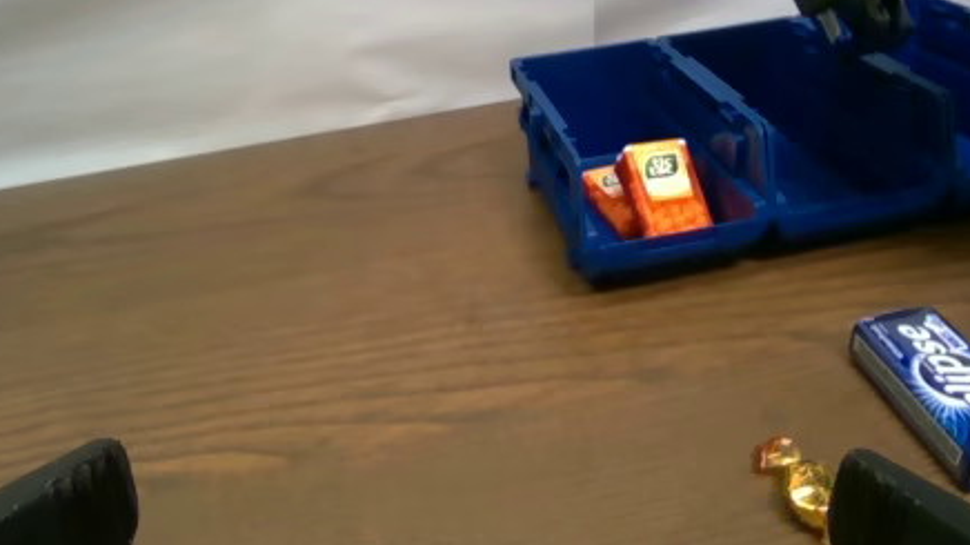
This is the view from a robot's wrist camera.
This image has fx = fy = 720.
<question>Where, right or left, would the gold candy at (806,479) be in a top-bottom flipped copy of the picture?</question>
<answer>Right</answer>
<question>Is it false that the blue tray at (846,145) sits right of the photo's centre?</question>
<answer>No</answer>
